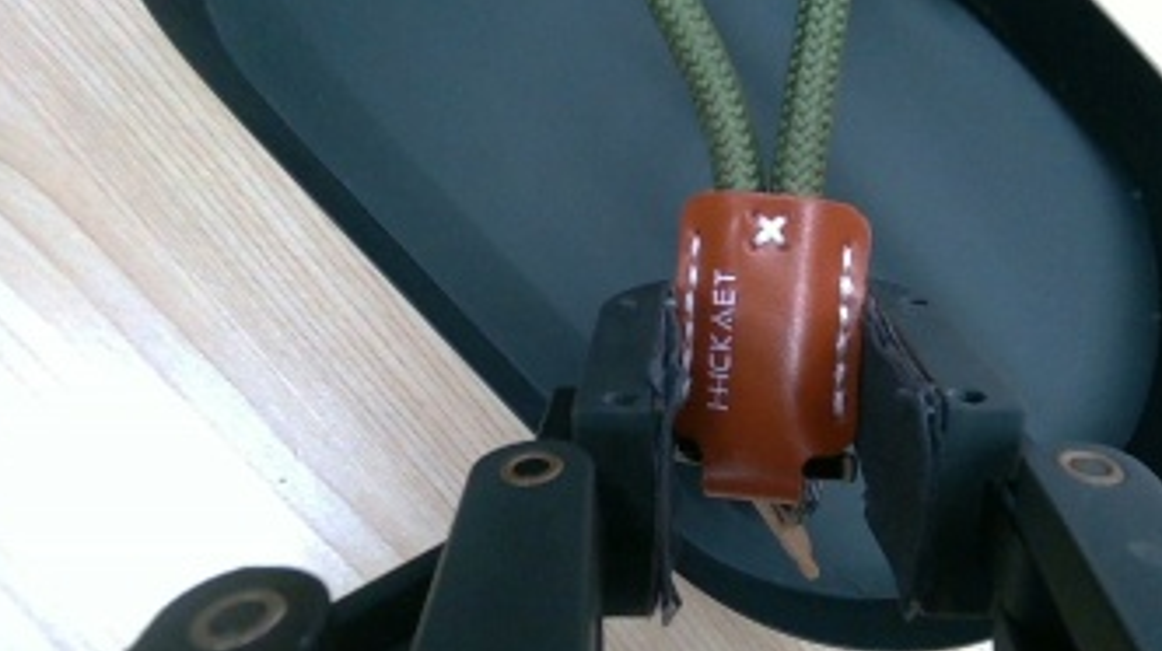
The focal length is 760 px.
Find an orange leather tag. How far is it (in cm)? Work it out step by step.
Position in the image: (775, 250)
Endpoints: (754, 497), (778, 197)
Size in pixels = sqrt((778 - 754)**2 + (497 - 197)**2) = 301 px
Physical size ~ 3.7 cm
Depth = focal length * physical size / size in pixels = 760 * 3.7 / 301 = 9.3 cm
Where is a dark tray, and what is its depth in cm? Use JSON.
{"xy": [407, 22], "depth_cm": 19.8}
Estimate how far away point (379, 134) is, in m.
0.196
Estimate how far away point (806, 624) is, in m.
0.167
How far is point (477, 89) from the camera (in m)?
0.197
